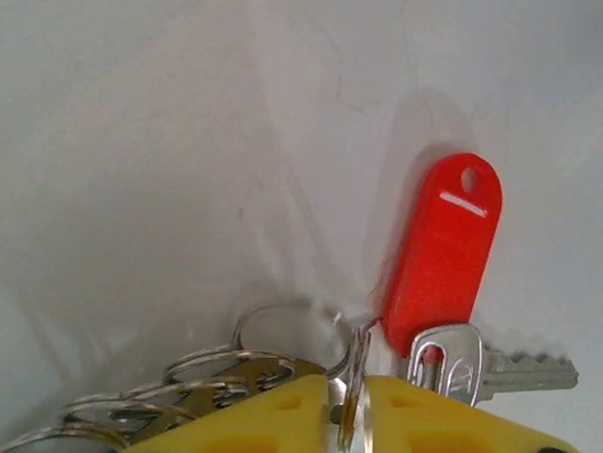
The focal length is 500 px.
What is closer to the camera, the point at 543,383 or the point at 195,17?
the point at 195,17

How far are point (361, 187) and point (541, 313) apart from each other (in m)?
0.06

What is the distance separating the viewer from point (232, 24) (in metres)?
0.10

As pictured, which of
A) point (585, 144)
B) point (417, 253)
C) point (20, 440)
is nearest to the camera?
point (20, 440)

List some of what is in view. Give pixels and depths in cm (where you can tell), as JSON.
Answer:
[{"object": "keyring", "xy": [192, 383]}, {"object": "keys", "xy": [444, 253], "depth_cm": 11.0}, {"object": "table", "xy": [122, 101], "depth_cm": 9.2}]

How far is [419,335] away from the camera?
10.8cm

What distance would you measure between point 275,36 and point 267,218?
0.04 m

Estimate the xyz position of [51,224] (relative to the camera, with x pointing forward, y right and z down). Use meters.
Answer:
(0.088, -0.043, 0.000)

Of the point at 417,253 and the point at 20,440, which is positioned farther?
the point at 417,253

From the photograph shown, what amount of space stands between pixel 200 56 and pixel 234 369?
6.0 centimetres

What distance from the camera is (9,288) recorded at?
0.09 m

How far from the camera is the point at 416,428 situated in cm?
7.0

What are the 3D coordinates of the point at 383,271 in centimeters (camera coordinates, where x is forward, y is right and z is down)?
(10.8, 1.8, 1.0)

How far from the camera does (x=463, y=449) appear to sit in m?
0.07

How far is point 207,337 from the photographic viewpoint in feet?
0.32

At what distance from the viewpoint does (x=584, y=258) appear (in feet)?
0.42

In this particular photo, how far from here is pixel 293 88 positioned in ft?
0.34

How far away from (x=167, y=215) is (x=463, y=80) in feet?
0.24
